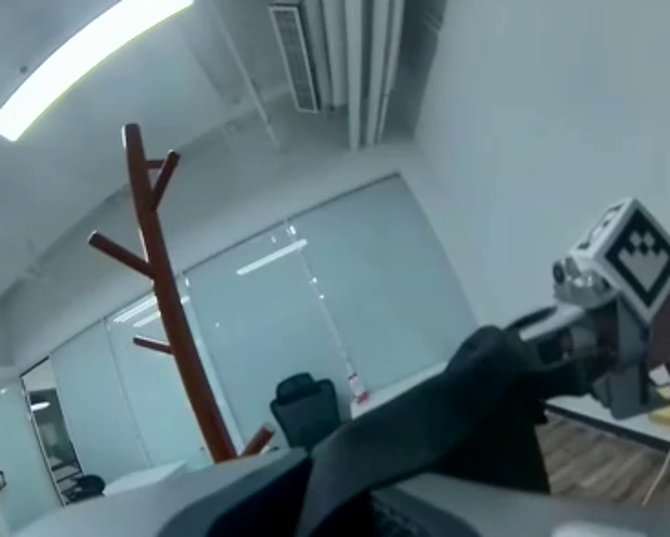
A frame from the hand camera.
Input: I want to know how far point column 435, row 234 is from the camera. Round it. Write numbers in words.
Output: two hundred forty-eight centimetres
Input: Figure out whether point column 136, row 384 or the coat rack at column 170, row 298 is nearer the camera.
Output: the coat rack at column 170, row 298
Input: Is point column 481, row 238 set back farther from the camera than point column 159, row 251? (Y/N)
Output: Y
